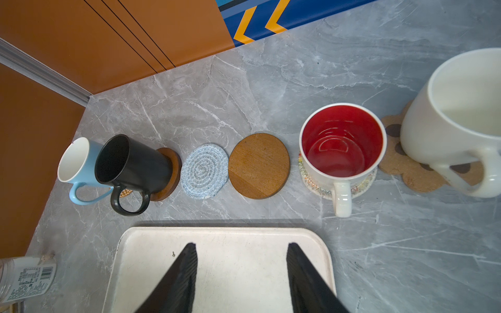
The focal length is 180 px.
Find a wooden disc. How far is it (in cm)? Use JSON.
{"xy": [260, 162], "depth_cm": 29.8}
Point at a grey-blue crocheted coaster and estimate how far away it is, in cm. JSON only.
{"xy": [204, 170], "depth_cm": 33.9}
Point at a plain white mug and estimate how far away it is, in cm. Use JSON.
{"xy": [451, 124], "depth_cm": 14.2}
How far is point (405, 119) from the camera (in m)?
0.204
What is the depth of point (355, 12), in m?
0.347
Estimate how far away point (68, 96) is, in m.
0.629
